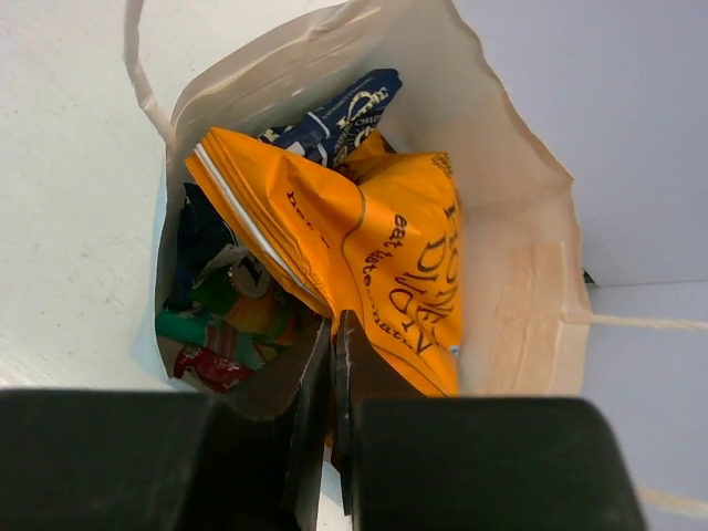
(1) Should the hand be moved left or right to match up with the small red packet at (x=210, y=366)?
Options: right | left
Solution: left
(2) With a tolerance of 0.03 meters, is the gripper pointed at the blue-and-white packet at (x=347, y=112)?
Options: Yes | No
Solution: Yes
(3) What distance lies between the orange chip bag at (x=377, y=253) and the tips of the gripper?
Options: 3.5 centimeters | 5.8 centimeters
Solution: 3.5 centimeters
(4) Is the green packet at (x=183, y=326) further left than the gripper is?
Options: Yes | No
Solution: Yes
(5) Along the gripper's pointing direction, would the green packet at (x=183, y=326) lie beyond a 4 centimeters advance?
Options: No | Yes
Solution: Yes
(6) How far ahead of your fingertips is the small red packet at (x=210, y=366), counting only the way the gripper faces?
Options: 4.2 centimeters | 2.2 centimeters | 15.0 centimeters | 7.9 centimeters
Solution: 7.9 centimeters
